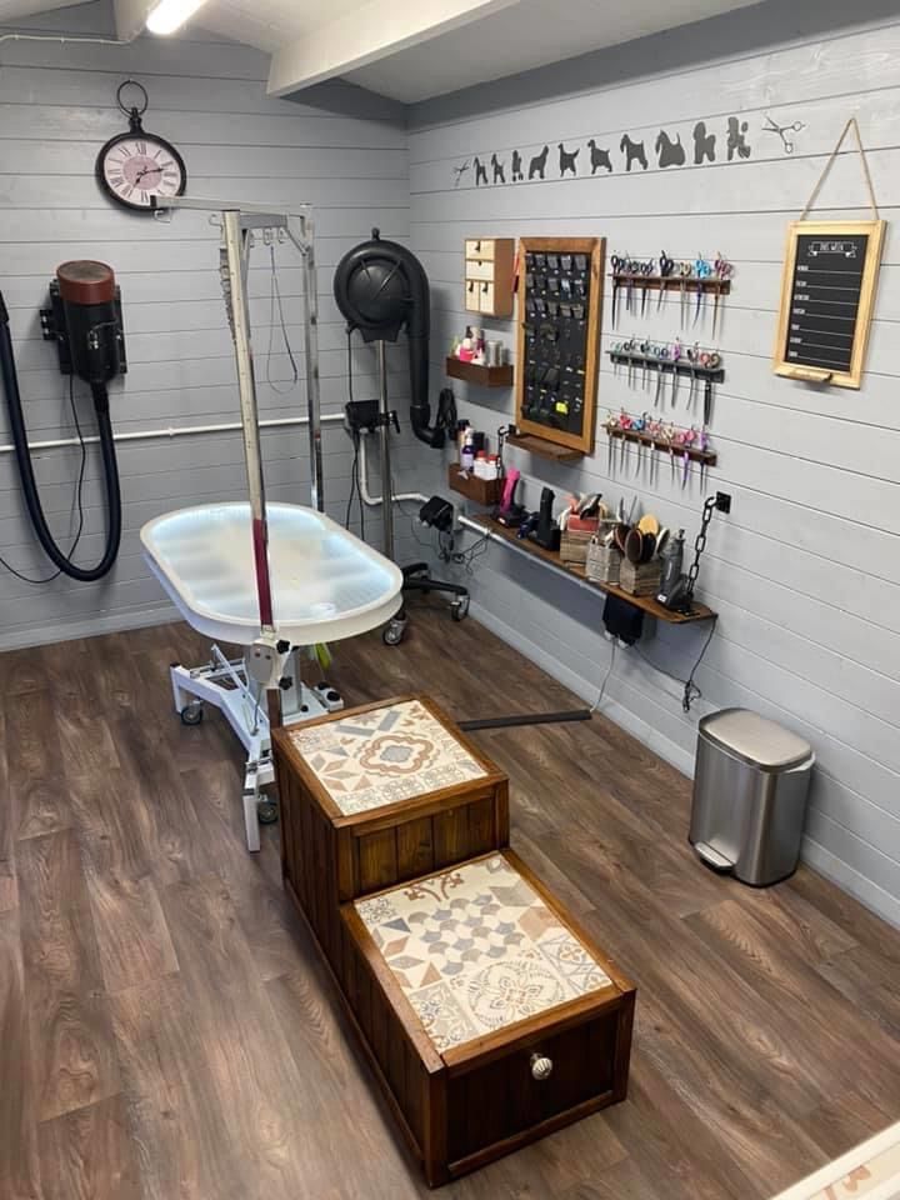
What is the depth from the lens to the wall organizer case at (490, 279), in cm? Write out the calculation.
Edges: (490, 238), (490, 318)
Actual size parallel to the image plane ≈ 34.3 cm
Size in pixels = 318 - 238 = 80 px
Focal length ≈ 940 px
Depth = focal length × actual size / size in pixels = 940 × 34.3 / 80 = 403.0 cm
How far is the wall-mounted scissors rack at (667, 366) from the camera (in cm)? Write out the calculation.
Edges: (609, 356), (724, 377)
Actual size parallel to the image plane ≈ 39.8 cm
Size in pixels = √((724 - 609)² + (377 - 356)²) = 117 px
Depth = focal length × actual size / size in pixels = 940 × 39.8 / 117 = 319.8 cm
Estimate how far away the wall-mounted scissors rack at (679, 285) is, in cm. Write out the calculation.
Edges: (612, 282), (731, 288)
Actual size parallel to the image plane ≈ 39.0 cm
Size in pixels = √((731 - 612)² + (288 - 282)²) = 119 px
Depth = focal length × actual size / size in pixels = 940 × 39.0 / 119 = 308.1 cm
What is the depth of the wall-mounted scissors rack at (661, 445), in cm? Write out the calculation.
Edges: (606, 424), (717, 456)
Actual size parallel to the image plane ≈ 40.1 cm
Size in pixels = √((717 - 606)² + (456 - 424)²) = 116 px
Depth = focal length × actual size / size in pixels = 940 × 40.1 / 116 = 324.9 cm
